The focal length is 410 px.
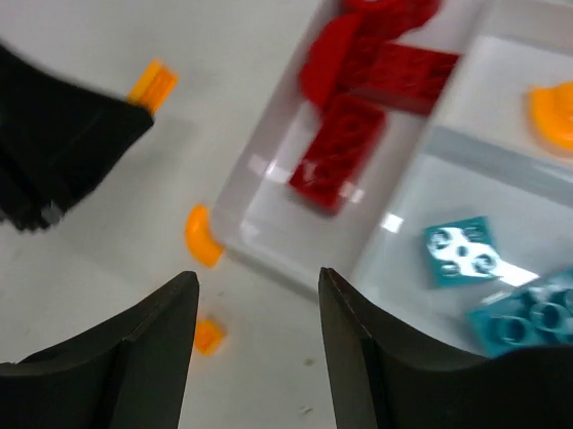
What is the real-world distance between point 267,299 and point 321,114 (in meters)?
0.12

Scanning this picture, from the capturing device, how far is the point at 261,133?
237 mm

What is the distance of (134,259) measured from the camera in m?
0.28

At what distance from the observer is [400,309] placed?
22.4 centimetres

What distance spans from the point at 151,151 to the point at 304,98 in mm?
123

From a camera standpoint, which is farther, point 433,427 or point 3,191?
point 3,191

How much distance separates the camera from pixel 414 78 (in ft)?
0.77

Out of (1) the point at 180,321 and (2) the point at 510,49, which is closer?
(1) the point at 180,321

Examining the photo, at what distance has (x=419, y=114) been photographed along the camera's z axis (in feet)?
0.81

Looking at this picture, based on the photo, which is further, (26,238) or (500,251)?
(26,238)

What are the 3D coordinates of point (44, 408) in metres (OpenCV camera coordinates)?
(-0.032, 0.025, 0.051)

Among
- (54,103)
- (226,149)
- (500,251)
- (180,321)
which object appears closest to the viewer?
(180,321)

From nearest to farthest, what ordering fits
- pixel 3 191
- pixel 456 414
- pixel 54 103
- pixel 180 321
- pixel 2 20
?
pixel 456 414 → pixel 180 321 → pixel 3 191 → pixel 54 103 → pixel 2 20

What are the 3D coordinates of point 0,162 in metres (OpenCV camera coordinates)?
(-0.115, -0.021, 0.158)

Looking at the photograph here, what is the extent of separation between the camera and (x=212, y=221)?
24.0 centimetres

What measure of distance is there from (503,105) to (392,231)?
0.10 metres

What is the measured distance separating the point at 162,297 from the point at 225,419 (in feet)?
0.53

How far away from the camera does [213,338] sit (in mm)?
244

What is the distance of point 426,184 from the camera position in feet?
0.77

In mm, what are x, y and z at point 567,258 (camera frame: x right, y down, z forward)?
(142, 22, 208)

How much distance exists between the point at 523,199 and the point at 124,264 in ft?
0.84

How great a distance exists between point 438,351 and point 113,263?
264mm

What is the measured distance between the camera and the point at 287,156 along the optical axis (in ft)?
0.87
